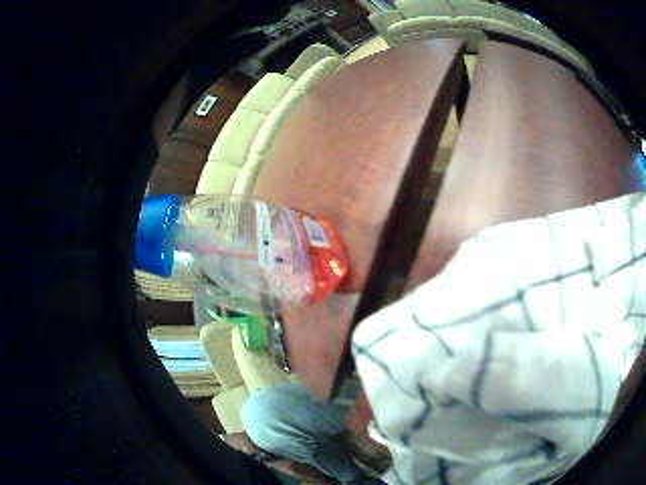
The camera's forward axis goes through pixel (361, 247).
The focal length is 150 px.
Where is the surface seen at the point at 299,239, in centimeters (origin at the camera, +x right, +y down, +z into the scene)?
(-4.4, -0.6, 10.5)

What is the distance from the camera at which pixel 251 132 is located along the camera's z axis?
1.849ft

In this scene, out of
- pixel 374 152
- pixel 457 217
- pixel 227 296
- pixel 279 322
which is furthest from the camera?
pixel 279 322

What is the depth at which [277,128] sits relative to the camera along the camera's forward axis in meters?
0.534

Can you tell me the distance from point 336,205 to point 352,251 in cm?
5.6

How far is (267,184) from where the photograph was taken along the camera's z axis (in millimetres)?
331

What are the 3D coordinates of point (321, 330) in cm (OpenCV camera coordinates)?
(-4.2, 8.9, 14.9)

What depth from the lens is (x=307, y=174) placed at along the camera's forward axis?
0.206 m

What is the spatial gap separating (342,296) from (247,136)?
97.4cm

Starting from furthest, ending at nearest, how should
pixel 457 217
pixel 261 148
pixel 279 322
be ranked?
pixel 261 148
pixel 279 322
pixel 457 217

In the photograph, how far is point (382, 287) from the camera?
0.456ft

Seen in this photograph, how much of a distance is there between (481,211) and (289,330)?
257 mm

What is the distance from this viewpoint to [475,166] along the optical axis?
0.288 ft

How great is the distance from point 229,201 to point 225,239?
30 mm

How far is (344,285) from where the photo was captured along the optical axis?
13.5cm

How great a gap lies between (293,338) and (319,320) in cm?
7.6

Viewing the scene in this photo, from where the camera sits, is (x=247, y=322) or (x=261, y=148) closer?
(x=247, y=322)

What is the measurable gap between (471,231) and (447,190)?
36 millimetres

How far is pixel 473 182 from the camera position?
0.089 meters

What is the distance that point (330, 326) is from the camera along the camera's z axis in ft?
0.470

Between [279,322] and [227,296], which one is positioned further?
[279,322]

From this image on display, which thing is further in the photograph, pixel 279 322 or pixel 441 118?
pixel 279 322

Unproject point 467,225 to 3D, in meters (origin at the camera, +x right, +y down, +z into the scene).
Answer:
(0.072, -0.016, 0.090)
